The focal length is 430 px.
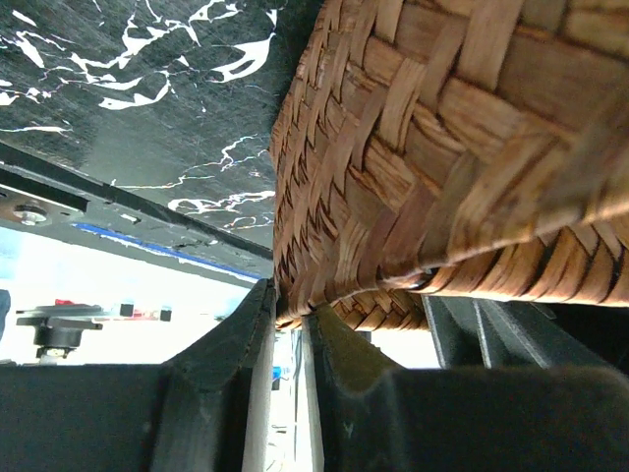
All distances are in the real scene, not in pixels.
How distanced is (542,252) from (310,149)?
2.56 inches

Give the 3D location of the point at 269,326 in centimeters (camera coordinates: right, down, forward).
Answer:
(-1.2, 2.4, 11.0)

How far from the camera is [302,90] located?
0.135 metres

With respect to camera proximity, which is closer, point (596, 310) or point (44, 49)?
point (44, 49)

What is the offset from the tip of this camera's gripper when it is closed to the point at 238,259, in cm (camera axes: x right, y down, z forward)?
(-6.8, 0.5, 28.5)

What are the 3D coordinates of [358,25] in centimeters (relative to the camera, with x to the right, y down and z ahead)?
(1.1, -5.2, 10.5)

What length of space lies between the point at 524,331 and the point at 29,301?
1.167 metres

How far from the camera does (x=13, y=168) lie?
0.234m

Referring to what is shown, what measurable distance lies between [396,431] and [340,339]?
0.192ft

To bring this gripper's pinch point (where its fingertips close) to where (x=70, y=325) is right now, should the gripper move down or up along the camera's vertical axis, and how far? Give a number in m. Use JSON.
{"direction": "down", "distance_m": 0.205}

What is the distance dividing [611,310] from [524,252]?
92mm

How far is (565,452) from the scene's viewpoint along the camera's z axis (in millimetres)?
31

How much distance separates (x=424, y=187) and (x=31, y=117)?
0.566ft

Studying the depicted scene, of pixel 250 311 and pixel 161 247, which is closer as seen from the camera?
pixel 250 311

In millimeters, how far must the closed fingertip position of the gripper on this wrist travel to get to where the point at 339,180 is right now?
56

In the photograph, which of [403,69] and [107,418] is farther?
[403,69]

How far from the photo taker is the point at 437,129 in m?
0.078

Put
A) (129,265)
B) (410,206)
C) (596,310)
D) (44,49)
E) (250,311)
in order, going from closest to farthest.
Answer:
(410,206)
(250,311)
(44,49)
(596,310)
(129,265)

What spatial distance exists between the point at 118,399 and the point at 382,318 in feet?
0.538

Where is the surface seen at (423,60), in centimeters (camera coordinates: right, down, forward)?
(2.1, -3.4, 8.2)

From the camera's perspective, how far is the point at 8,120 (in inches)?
6.89

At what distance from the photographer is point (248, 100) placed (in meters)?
0.160

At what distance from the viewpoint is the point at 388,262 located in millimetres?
87

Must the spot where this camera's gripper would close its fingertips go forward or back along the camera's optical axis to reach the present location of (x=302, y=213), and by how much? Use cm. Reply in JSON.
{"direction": "back", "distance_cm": 2.2}

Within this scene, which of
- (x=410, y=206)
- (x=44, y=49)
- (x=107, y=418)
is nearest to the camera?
(x=107, y=418)

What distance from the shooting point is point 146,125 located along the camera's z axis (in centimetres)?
17.7

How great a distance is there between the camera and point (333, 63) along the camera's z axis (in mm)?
114
